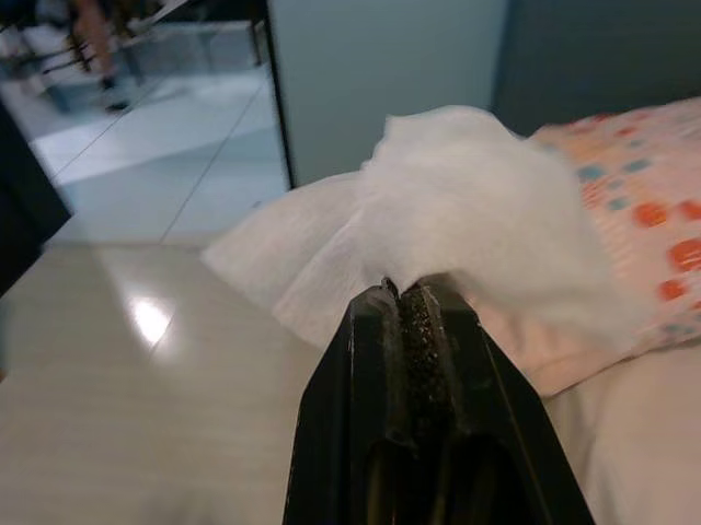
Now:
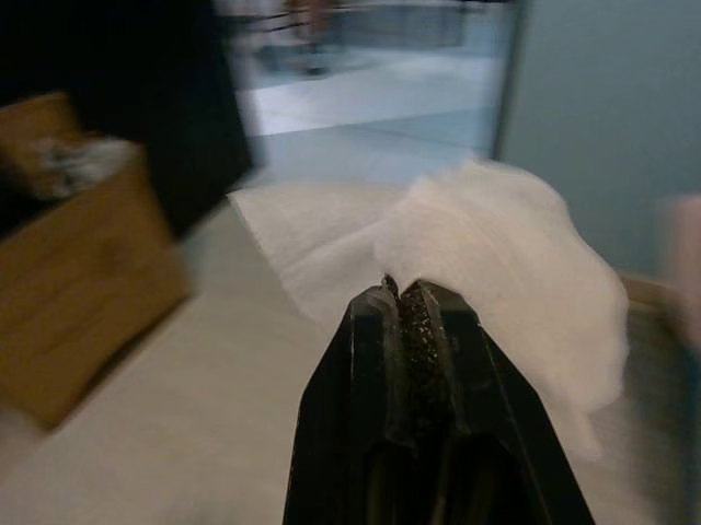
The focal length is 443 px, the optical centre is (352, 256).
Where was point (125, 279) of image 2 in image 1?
out of view
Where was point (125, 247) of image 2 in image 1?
out of view
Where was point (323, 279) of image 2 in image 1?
moved
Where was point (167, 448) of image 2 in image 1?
out of view
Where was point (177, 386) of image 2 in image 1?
out of view
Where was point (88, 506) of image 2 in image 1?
out of view
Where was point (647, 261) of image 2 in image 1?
hidden
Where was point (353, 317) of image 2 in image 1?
on the gripper
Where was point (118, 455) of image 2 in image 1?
out of view
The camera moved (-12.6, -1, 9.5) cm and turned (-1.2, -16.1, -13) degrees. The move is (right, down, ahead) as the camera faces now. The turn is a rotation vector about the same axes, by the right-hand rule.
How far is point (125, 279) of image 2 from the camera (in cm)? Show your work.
In image 1: out of view, so can't triangulate
Estimated depth ≈ 89.3 cm
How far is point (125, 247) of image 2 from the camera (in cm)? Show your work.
In image 1: out of view, so can't triangulate
Estimated depth ≈ 87.1 cm
